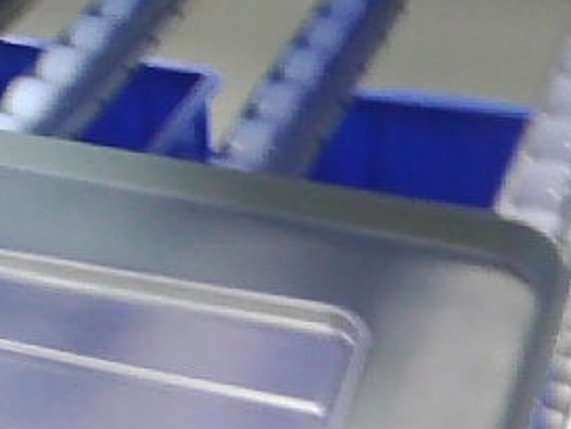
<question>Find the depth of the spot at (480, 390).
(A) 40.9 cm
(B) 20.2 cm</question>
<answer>A</answer>
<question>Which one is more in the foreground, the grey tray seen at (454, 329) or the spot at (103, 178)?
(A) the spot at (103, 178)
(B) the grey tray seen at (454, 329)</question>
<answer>B</answer>
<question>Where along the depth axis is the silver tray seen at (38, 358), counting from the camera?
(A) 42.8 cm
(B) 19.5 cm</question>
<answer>A</answer>
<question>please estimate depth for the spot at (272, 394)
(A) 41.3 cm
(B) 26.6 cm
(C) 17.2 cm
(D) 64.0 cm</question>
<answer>A</answer>
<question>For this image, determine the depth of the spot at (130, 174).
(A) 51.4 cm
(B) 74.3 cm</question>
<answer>A</answer>
